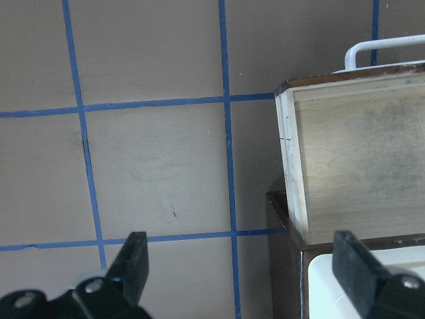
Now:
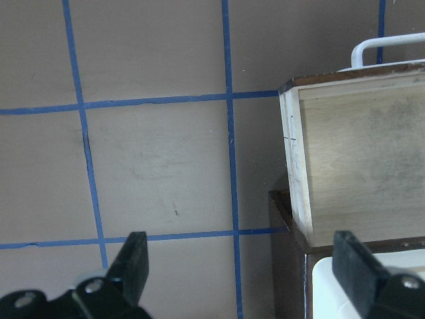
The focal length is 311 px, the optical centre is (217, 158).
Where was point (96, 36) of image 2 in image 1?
[96, 40]
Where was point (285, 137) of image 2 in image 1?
[281, 138]
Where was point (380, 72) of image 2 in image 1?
[373, 73]
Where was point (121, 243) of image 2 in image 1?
[121, 244]
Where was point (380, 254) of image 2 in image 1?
[375, 252]
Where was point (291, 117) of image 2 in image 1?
[287, 118]
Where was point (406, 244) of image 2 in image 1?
[399, 241]
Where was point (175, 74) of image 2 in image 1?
[173, 77]
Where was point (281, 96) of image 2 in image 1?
[276, 97]
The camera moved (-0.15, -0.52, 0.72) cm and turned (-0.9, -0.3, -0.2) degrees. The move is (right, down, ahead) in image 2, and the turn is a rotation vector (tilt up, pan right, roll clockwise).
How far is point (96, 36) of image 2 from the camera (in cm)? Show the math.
In image 1: (96, 40)
Lens distortion: small
Corrected for the turn = (96, 40) rotated by (0.9, 0.3, 0.2) degrees = (98, 34)
Parallax in x = 98 - 96 = 2 px, too small to triangulate
Depth ≈ 47.9 cm
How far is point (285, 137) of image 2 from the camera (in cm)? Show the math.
In image 1: (281, 138)
Lens distortion: small
Corrected for the turn = (281, 138) rotated by (0.9, 0.3, 0.2) degrees = (283, 133)
Parallax in y = 133 - 137 = -4 px, too small to triangulate
Depth ≈ 39.6 cm
